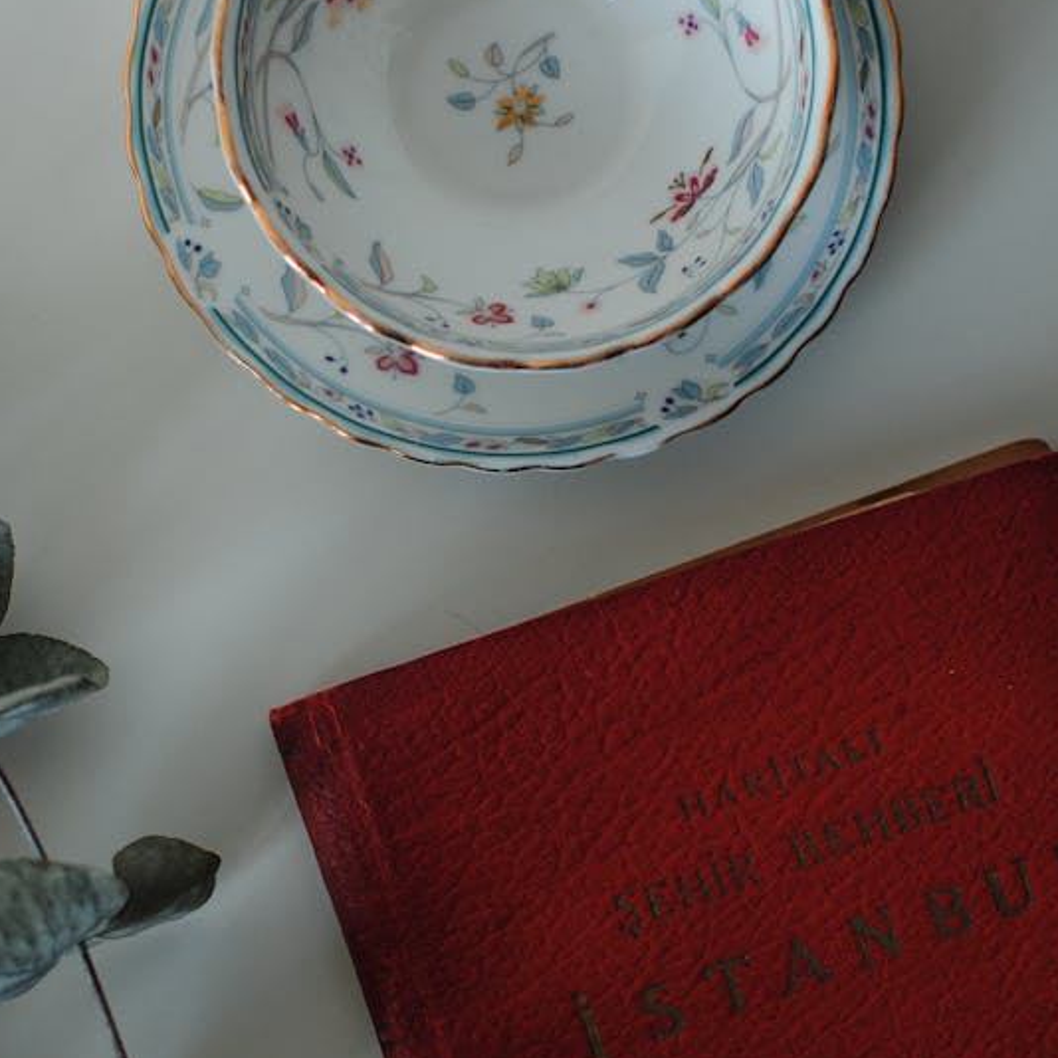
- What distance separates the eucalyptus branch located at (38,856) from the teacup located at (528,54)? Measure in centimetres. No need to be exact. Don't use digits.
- eighteen centimetres
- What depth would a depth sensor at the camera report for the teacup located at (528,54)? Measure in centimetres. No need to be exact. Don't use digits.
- fifty-three centimetres
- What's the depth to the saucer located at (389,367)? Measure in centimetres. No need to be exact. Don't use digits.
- fifty-one centimetres
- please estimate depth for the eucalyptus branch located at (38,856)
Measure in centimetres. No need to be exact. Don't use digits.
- fifty centimetres
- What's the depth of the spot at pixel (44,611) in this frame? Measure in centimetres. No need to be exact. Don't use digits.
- fifty-three centimetres
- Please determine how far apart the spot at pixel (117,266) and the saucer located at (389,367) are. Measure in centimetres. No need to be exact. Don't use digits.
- six centimetres
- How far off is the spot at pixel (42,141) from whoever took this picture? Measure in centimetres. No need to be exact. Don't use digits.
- fifty-three centimetres
